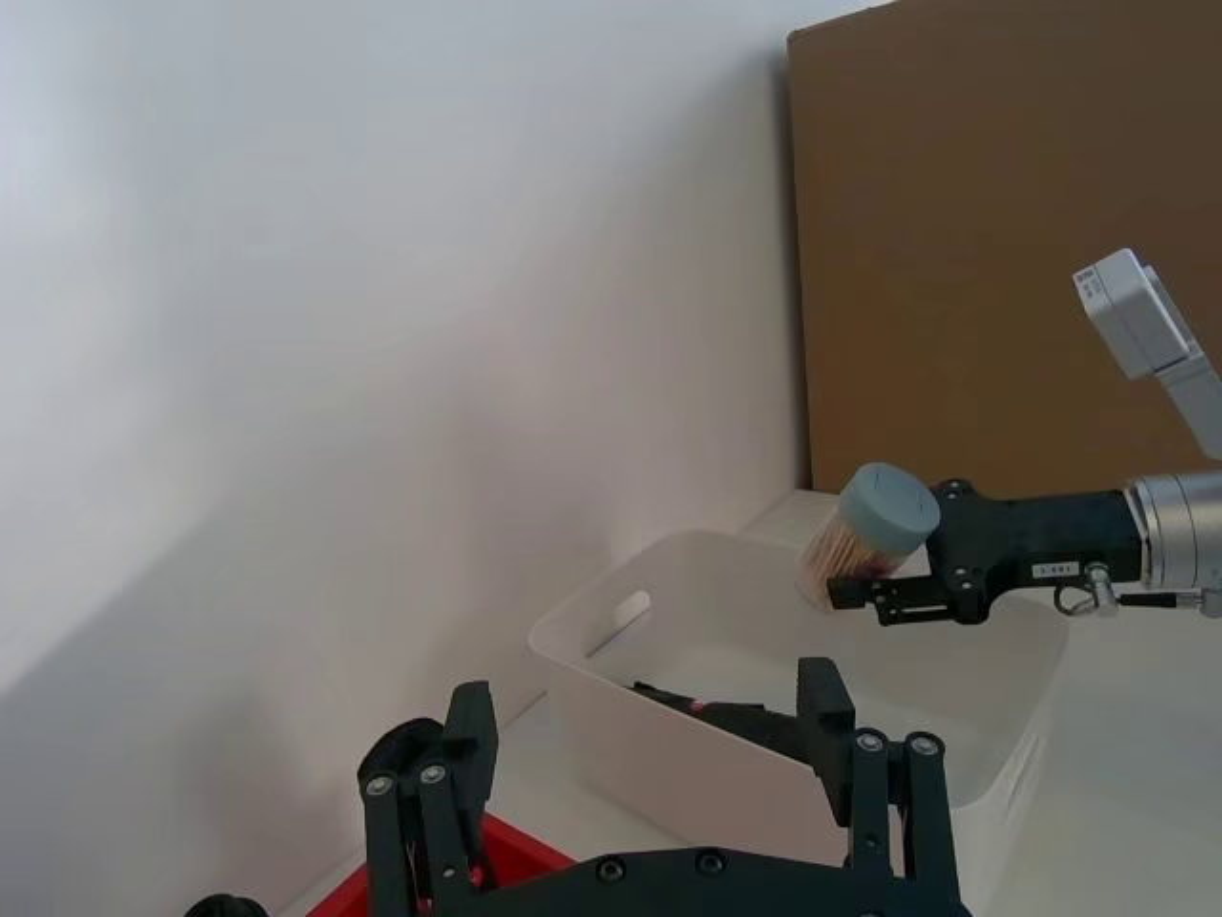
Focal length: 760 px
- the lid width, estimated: 4.7 cm.
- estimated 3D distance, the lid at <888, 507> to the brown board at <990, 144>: 45.8 cm.
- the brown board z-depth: 67.1 cm.
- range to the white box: 63.4 cm.
